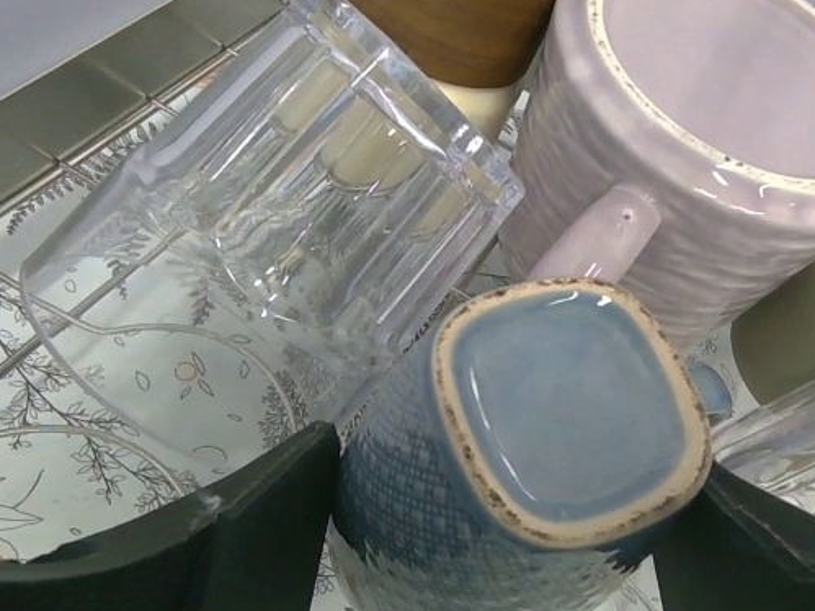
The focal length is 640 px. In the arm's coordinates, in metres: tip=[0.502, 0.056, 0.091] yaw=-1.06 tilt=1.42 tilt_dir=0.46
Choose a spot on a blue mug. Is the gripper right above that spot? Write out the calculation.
Blue mug: pixel (523, 453)
Going straight down, the gripper lands at: (484, 442)
Error right in the image: about -0.011 m (as if seen from straight overhead; perspective puts the point's pixel right of the landing spot)
Error up in the image: about -0.025 m
Image right, in the arm's axes = (cos(yaw), sin(yaw)) = (cos(-1.06), sin(-1.06)) = (0.489, -0.872)
Image up, in the arm's axes = (-sin(yaw), cos(yaw)) = (0.872, 0.489)
Move = error right * image right + error up * image up = -0.011 * (0.489, -0.872) + (-0.025) * (0.872, 0.489) = (-0.027, -0.003) m
Target = tip + move = (0.502, 0.056) + (-0.027, -0.003) = (0.475, 0.053) m
Distance to move = sqrt((-0.027)^2 + (-0.003)^2) = 0.027 m
Lined up (within 0.02 m)? 0.027 >= 0.02, so no
